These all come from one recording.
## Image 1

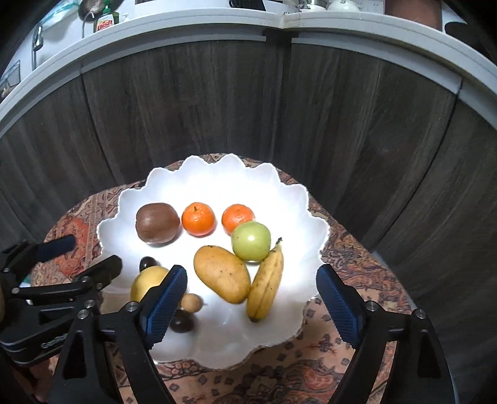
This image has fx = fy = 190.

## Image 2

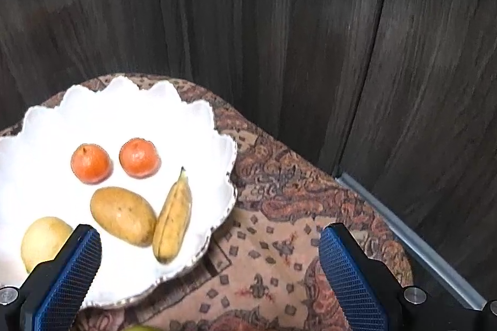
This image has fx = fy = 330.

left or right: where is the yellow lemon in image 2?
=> left
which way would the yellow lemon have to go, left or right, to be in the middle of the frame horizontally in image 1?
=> right
